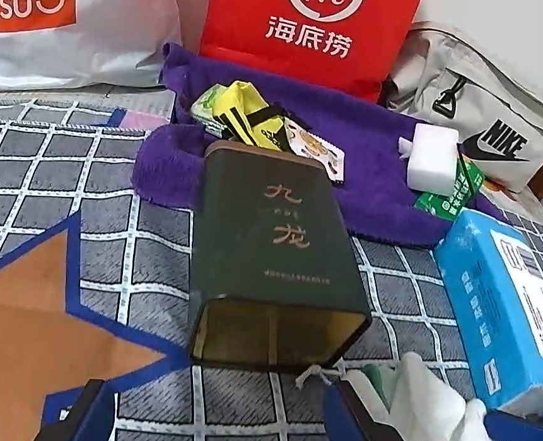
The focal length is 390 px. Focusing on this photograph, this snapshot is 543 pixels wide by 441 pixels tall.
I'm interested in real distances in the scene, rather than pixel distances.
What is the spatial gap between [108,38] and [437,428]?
39.2 centimetres

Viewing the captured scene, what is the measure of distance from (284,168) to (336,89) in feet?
0.855

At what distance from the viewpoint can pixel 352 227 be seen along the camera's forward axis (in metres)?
0.294

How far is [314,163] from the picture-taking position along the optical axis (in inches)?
9.78

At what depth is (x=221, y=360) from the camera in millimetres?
187

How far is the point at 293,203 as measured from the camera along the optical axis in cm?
20.6

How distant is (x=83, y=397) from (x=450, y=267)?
293mm

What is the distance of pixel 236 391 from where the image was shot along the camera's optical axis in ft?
0.600

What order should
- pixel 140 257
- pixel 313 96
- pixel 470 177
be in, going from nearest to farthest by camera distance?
pixel 140 257 < pixel 470 177 < pixel 313 96

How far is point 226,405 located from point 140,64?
0.325 meters

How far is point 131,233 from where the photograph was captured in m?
0.231

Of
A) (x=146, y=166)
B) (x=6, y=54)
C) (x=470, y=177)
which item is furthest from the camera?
(x=470, y=177)

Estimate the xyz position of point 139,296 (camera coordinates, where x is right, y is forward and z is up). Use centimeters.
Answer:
(-7.3, 20.2, -4.1)

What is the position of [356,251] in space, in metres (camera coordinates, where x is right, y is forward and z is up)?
(0.066, 0.293, -0.022)

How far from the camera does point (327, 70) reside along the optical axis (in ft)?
1.426

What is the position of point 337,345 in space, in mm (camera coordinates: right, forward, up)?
(34, 186, -62)

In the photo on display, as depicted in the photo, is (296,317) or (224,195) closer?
(296,317)

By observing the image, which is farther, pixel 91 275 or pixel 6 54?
pixel 6 54

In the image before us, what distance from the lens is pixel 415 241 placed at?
0.313 m

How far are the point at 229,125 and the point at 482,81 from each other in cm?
38.2

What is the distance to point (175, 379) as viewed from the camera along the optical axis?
17.5 centimetres

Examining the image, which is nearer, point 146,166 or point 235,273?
point 235,273

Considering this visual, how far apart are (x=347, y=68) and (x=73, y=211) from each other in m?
0.347
